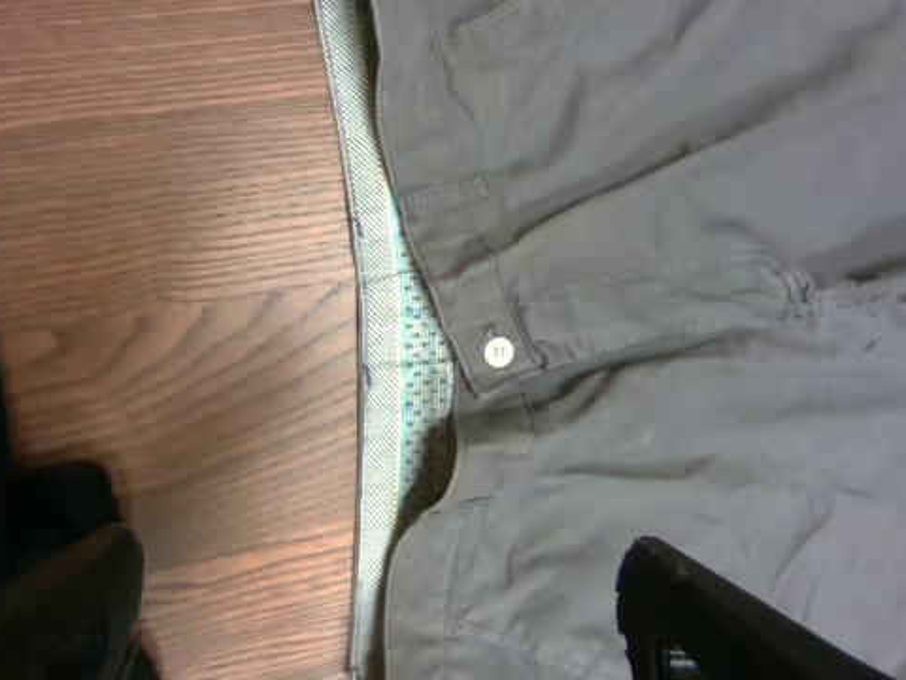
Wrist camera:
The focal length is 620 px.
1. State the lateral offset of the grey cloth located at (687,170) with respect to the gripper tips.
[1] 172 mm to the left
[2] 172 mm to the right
2
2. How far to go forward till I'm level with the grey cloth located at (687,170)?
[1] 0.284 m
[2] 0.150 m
1
